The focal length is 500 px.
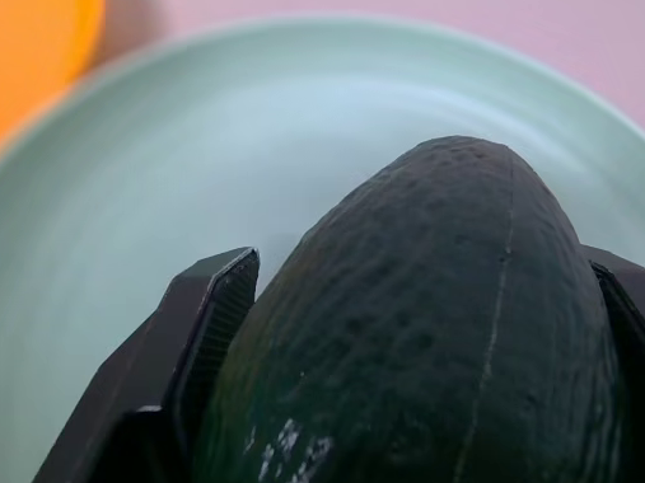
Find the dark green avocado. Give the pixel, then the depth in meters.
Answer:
(440, 347), 0.054 meters

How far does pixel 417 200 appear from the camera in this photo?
2.75 inches

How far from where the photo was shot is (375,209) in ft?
0.23

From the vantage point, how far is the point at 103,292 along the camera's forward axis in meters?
0.12

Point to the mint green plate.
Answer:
[135, 220]

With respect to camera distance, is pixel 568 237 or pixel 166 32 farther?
pixel 166 32

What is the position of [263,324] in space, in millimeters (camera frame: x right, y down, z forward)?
(-7, 10, 63)

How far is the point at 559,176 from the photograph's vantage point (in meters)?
0.14

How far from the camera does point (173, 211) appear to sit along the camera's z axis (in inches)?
4.92

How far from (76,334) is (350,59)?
107mm

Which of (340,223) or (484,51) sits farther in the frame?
(484,51)

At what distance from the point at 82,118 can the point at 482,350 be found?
115 millimetres

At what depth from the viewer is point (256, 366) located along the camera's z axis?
0.195 feet

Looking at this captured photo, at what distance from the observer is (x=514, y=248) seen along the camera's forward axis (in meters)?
0.06

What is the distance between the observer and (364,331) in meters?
0.06

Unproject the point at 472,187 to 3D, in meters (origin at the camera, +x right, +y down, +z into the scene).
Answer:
(0.022, -0.008, 0.071)

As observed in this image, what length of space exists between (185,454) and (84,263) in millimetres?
71

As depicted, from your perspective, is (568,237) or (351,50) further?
(351,50)

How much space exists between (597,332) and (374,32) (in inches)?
4.81
